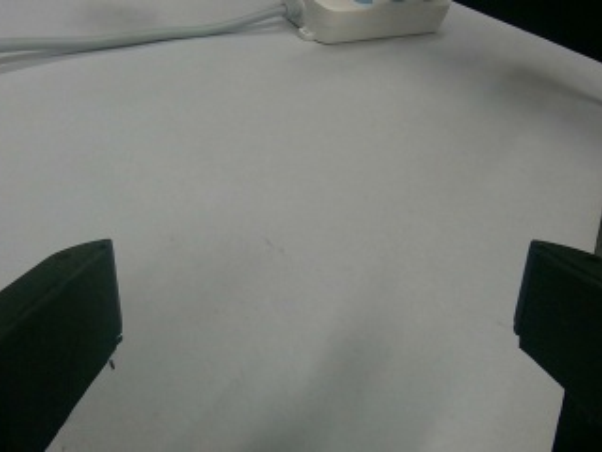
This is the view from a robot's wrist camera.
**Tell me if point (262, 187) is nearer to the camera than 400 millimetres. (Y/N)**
Y

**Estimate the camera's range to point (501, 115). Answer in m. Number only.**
0.329

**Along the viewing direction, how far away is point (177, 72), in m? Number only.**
0.261

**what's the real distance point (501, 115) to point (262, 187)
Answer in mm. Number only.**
224

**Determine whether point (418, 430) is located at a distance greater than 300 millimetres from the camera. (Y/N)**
N

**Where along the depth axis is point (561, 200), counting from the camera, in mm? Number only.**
271

